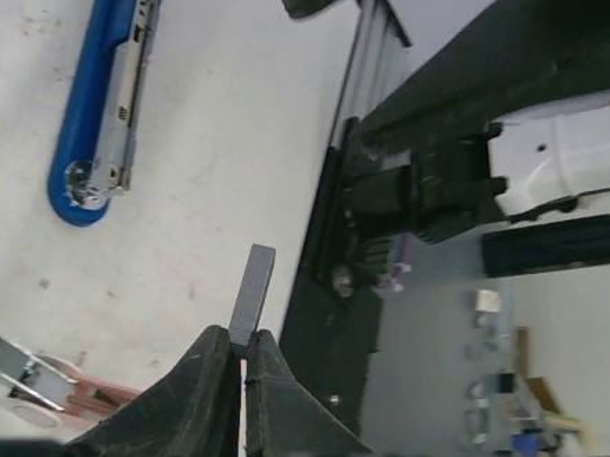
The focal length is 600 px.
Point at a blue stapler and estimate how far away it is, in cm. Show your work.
Pixel: (94, 143)
Endpoints: (77, 68), (140, 83)
Span in the image = √((140 − 77)² + (83 − 68)²) = 65 px
Real span ≈ 3.7 cm
Depth = focal length × real span ÷ span in the image = 600 × 3.7 ÷ 65 = 34.2 cm
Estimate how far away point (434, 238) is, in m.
0.52
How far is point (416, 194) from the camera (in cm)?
50.7
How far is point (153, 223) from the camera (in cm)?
37.6
